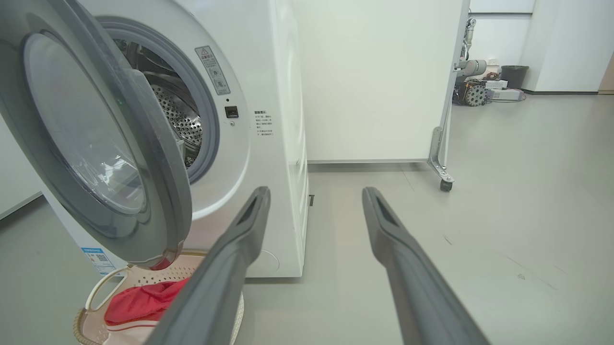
Let me know the depth of the point at (323, 326).
Options: 5.1 inches | 21.1 inches | 10.3 inches | 42.9 inches
21.1 inches
Find the distance between the point at (47, 160) and the camera.
Options: 4.8 inches | 9.2 inches | 17.6 inches
17.6 inches
How far does the camera sit from the point at (376, 334)?
Options: 20.1 inches | 13.6 inches
20.1 inches
From the viewpoint of this shot, is the point at (535, 174) under 70 inches away?
Options: No | Yes
Yes
How far is the point at (226, 210) from me, looking through this camera?
Options: 20.2 inches | 9.4 inches
20.2 inches
